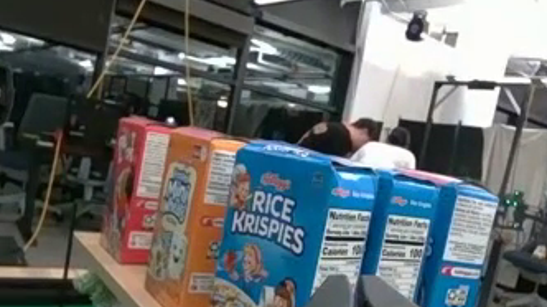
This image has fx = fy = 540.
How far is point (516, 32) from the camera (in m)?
4.509
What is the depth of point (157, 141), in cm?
44.4
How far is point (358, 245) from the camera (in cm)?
27.5
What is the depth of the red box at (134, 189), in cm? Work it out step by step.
Actual span ≈ 12.2 cm
Opposite edges: (122, 263), (146, 119)
Apparent span = √((146 − 122)² + (263 − 119)²) = 146 px
Distance = focal length × actual span ÷ apparent span = 540 × 12.2 ÷ 146 = 45.1 cm
